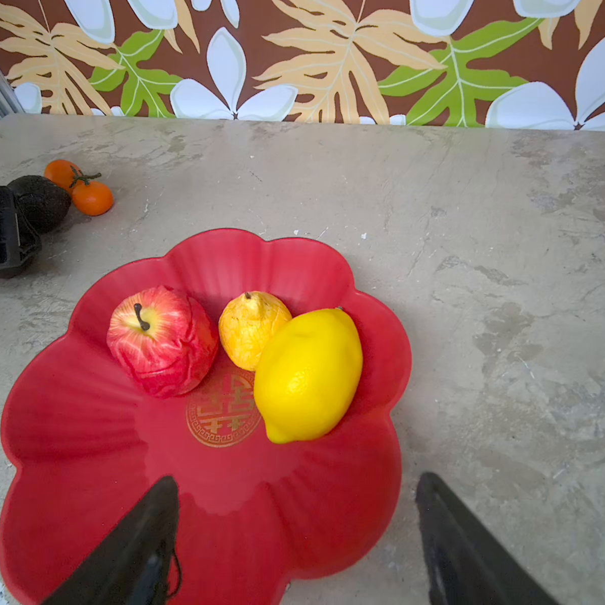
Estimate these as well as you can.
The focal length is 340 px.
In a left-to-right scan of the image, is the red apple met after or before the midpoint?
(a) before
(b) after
(a)

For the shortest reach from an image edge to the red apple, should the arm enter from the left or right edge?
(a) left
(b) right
(a)

